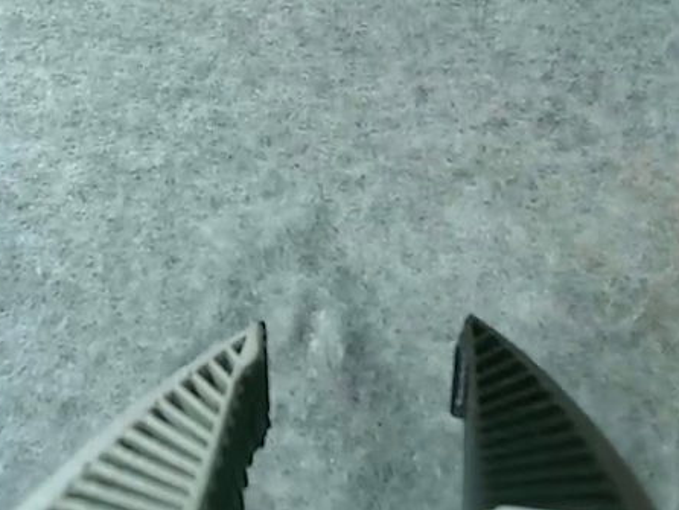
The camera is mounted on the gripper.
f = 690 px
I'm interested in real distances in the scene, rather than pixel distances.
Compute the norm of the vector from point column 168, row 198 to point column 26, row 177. 50 millimetres.
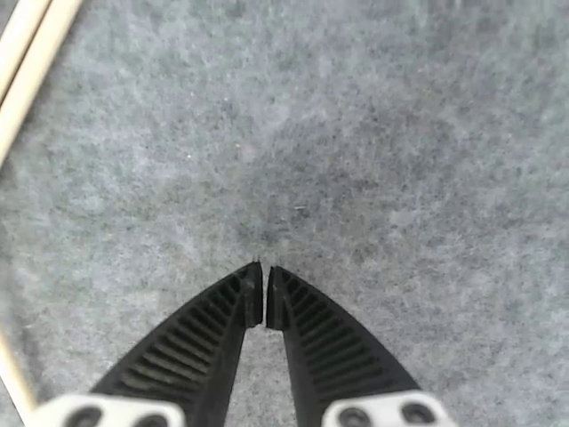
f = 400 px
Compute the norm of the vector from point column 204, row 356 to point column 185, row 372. 6 millimetres.
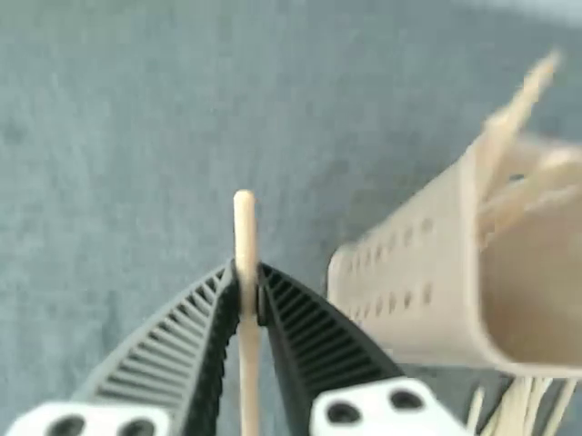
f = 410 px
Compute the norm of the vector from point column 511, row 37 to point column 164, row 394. 398 millimetres.
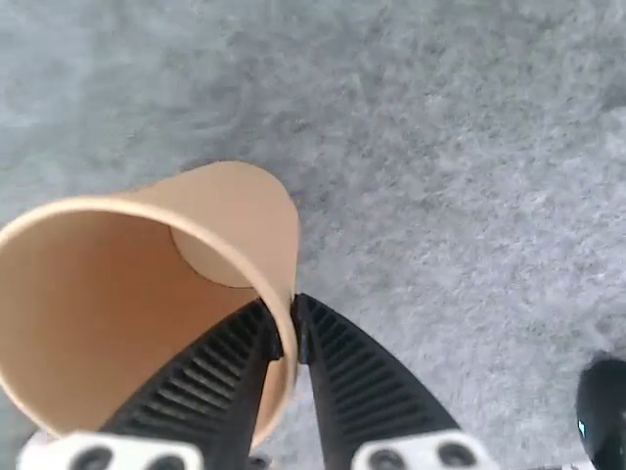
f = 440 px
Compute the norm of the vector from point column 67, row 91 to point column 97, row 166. 30 millimetres.
